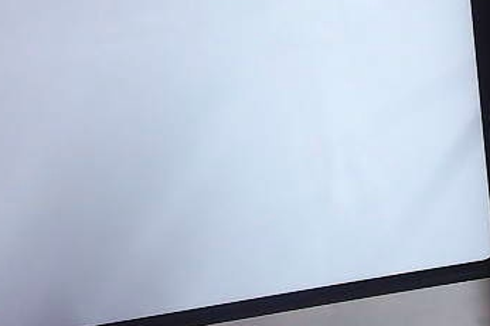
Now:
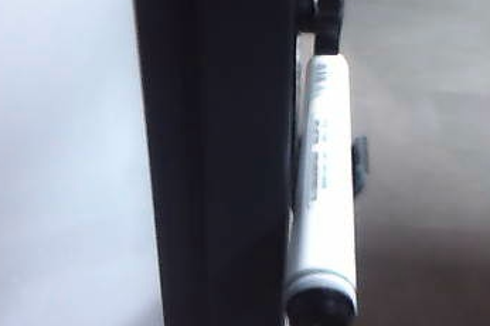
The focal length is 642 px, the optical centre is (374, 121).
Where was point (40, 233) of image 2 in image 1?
[423, 81]
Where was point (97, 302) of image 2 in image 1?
[447, 118]
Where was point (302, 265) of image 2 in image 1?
out of view
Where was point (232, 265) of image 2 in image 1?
out of view
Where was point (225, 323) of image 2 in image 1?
out of view
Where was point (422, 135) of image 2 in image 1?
out of view
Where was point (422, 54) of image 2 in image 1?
out of view
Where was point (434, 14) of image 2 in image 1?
out of view
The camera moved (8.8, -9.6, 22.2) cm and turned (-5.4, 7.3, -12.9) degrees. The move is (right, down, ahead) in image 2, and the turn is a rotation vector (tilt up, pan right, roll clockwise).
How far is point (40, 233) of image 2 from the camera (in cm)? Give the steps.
Match in image 1: (423, 81)
Lens distortion: small
Corrected for the turn = (423, 81) rotated by (5.4, -7.3, 12.9) degrees = (356, 23)
Parallax in x = 356 - 40 = 316 px
Pixels from centre = 356 - 374 = -18 px
Depth = (focal length · move right - pixels from centre · move ahead) / parallax = (642 · 8.8 - (-18) · 22.2) / 316 = (5649.6 - (-399.6)) / 316 = 6049.2 / 316 = 19.1 cm
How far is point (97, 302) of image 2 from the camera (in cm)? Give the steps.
Match in image 1: (447, 118)
Lens distortion: small
Corrected for the turn = (447, 118) rotated by (5.4, -7.3, 12.9) degrees = (371, 65)
Parallax in x = 371 - 97 = 274 px
Pixels from centre = 371 - 374 = -3 px
Depth = (focal length · move right - pixels from centre · move ahead) / parallax = (642 · 8.8 - (-3) · 22.2) / 274 = (5649.6 - (-66.6)) / 274 = 5716.2 / 274 = 20.9 cm
